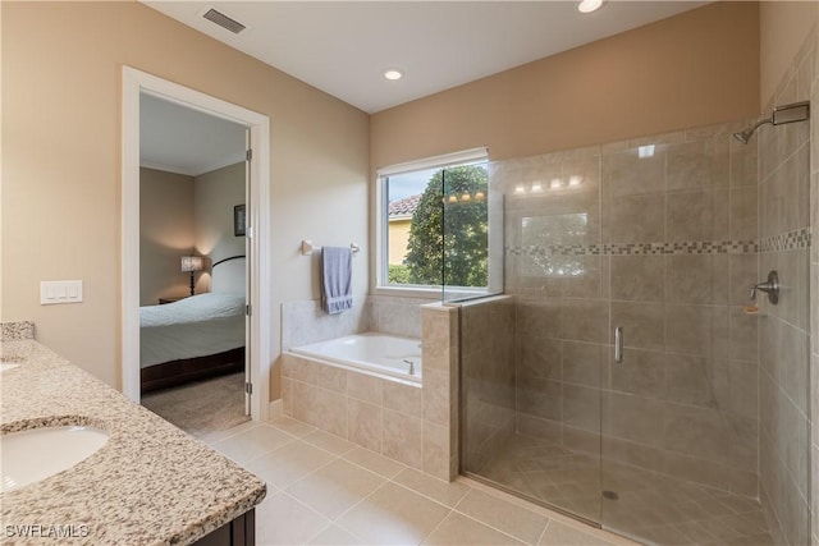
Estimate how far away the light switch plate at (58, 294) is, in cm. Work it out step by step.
Endpoints: (40, 293), (82, 291)
Real size ≈ 21.9 cm
Size in pixels = √((82 − 40)² + (293 − 291)²) = 42 px
Focal length ≈ 360 px
Depth = focal length × real size ÷ size in pixels = 360 × 21.9 ÷ 42 = 187.7 cm
